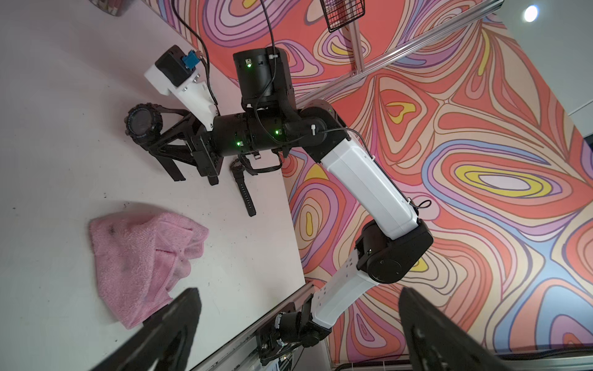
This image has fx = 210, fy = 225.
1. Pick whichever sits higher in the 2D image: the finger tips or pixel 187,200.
pixel 187,200
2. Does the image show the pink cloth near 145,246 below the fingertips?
no
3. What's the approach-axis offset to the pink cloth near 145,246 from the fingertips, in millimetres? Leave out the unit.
143
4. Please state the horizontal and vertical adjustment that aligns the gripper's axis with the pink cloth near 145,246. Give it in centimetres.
left: 19.8, down: 10.2
